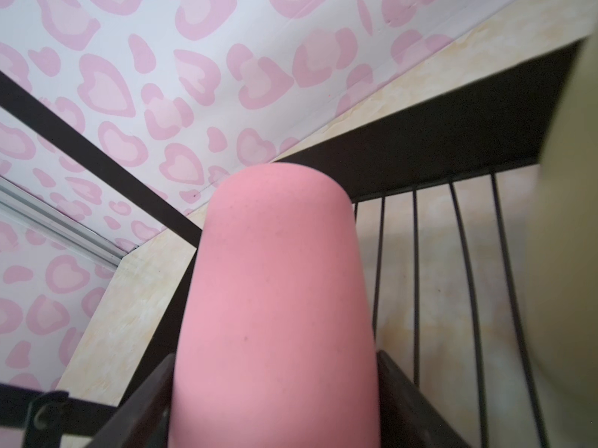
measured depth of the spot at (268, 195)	9 cm
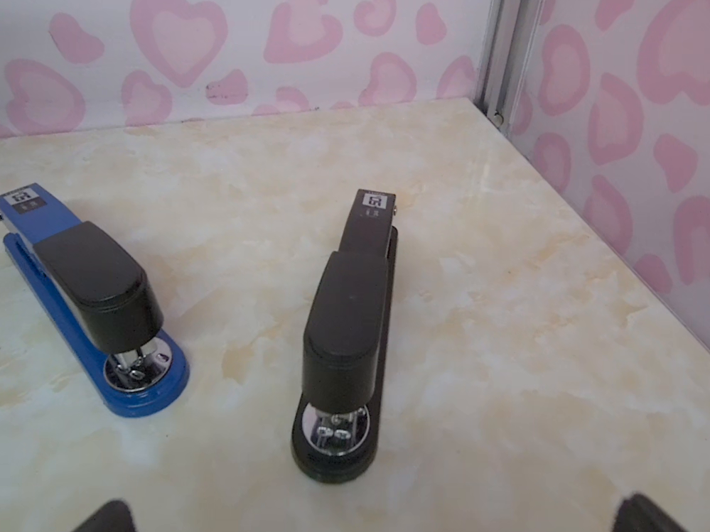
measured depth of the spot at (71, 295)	19 cm
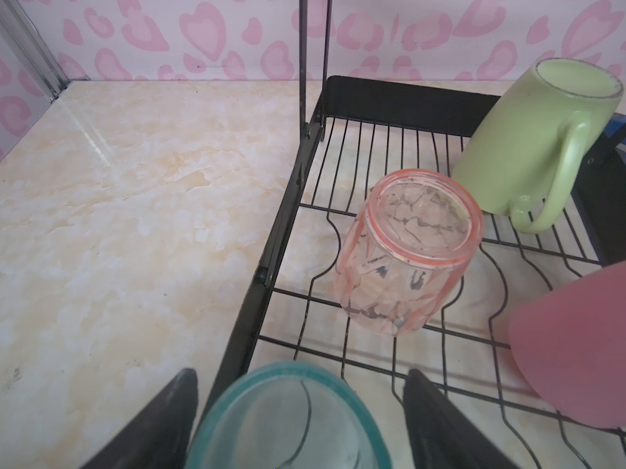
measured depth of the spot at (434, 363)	21 cm
